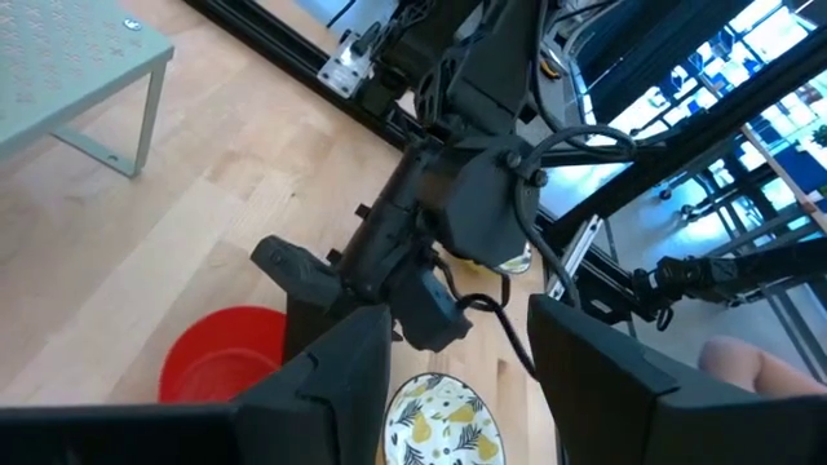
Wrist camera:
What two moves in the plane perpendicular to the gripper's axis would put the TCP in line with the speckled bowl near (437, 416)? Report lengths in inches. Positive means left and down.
[-0.3, +8.8]
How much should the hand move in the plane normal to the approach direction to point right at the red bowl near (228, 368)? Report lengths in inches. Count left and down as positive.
[+5.9, +5.5]
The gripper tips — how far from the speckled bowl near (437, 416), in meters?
0.300
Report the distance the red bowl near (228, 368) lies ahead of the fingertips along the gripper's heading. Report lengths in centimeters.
15.7
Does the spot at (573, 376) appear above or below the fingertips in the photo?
below
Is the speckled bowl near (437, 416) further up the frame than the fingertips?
no
